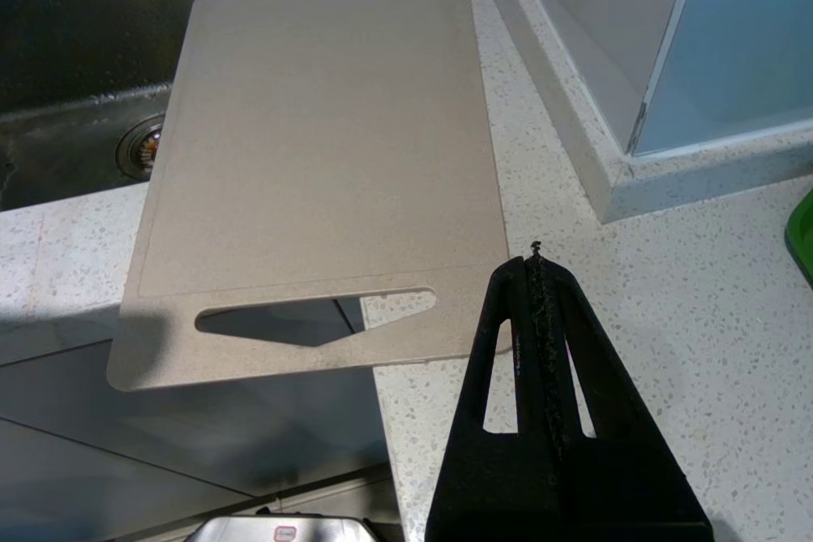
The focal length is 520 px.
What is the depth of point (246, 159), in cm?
34.8
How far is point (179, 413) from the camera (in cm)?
46.8
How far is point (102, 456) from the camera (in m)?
0.518
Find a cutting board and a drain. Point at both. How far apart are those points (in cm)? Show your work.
Cutting board: at (326, 197), depth ≈ 33.3 cm
Drain: at (139, 144), depth ≈ 66.8 cm
Offset across the image ≈ 36.5 cm
Depth offset = 66.8 - 33.3 = 33.5 cm
Straight-line distance = √(offset across the image² + depth offset²) = √(36.5² + 33.5²) = 49.5 cm
